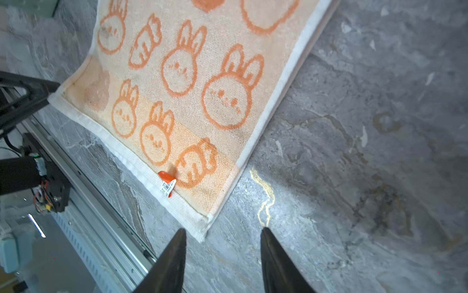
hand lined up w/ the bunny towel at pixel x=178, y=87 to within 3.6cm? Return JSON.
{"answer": false}
